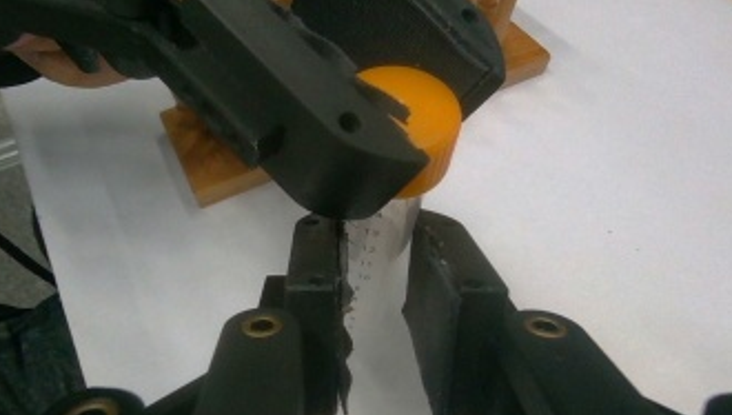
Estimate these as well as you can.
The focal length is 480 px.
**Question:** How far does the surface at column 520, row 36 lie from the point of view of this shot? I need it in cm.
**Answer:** Approx. 33 centimetres

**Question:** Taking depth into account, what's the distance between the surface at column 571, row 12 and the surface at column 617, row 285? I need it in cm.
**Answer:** Approx. 23 centimetres

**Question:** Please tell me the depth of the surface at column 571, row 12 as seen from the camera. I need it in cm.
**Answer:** Approx. 38 centimetres

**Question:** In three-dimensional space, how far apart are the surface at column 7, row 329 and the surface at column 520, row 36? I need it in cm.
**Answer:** Approx. 38 centimetres

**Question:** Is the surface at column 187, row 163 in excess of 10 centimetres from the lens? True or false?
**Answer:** True

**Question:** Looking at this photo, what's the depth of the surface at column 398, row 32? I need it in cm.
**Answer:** Approx. 9 centimetres

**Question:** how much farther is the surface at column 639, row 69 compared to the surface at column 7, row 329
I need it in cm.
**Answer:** Approx. 6 centimetres

